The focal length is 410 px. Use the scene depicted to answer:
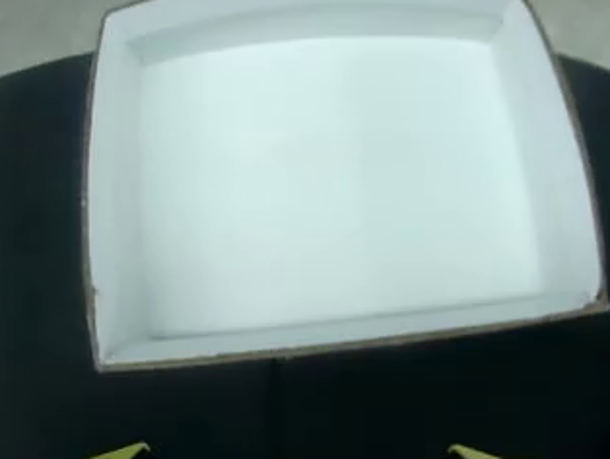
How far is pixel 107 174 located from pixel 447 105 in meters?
0.31

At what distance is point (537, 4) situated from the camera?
1.08 meters

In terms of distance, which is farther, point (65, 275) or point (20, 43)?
point (20, 43)

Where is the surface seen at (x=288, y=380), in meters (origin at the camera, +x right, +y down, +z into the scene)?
(-0.014, 0.128, 0.335)

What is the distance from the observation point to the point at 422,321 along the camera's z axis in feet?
0.90

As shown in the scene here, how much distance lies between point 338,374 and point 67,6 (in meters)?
1.47

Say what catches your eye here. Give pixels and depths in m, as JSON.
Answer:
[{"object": "shoebox", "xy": [331, 162], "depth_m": 0.367}]

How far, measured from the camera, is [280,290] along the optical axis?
0.35 m

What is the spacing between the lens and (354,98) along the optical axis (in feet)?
1.24

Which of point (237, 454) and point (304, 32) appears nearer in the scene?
point (237, 454)

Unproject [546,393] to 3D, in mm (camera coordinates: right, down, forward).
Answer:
(241, 152, 330)

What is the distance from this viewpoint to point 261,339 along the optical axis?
0.928 ft

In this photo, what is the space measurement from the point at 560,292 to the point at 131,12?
1.452 feet

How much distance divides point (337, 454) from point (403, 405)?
7.4cm

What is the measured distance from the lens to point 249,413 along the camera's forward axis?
1.080ft

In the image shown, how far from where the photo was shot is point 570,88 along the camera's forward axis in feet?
1.28

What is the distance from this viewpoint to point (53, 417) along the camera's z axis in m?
0.33

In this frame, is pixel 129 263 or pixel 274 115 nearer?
pixel 129 263
